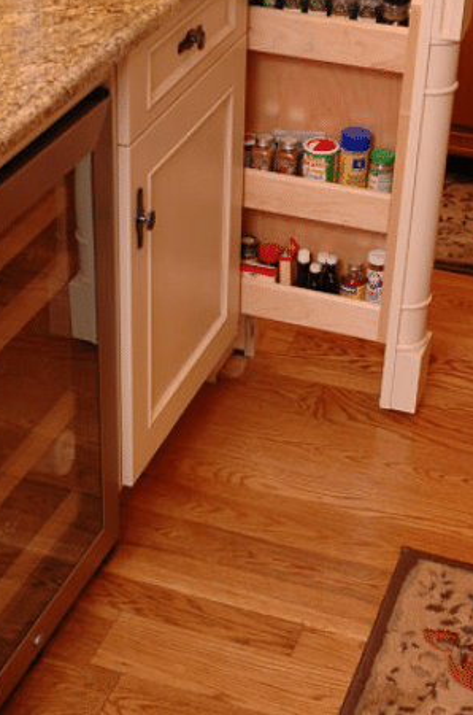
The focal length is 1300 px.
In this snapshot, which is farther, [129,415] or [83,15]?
[129,415]

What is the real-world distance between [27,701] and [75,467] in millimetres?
339

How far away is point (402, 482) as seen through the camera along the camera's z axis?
2.34m

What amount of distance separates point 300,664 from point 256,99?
1000 mm

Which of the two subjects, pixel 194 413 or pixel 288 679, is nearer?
pixel 288 679

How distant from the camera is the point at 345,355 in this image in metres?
2.69

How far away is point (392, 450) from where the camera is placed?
2418 mm

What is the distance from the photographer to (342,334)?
262 centimetres

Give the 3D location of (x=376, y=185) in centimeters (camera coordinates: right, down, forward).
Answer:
(25, -30, 228)

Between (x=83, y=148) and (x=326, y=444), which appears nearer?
(x=83, y=148)

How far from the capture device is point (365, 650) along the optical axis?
1.98 metres

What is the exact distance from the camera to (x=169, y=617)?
203cm

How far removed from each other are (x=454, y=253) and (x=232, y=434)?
2.79 feet

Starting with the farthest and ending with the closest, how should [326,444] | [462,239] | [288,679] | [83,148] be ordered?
[462,239]
[326,444]
[288,679]
[83,148]

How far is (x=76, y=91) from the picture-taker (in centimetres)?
155

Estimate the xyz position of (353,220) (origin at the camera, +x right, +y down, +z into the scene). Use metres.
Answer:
(0.21, -0.24, 2.31)

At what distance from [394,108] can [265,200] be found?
0.94 feet

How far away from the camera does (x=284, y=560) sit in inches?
84.9

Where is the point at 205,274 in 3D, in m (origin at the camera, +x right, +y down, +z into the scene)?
(-0.05, -0.14, 2.24)

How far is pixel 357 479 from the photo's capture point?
2343mm

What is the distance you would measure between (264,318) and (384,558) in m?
0.61

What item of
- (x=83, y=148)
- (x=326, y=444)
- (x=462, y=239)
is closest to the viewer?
(x=83, y=148)

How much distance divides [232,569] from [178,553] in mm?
95
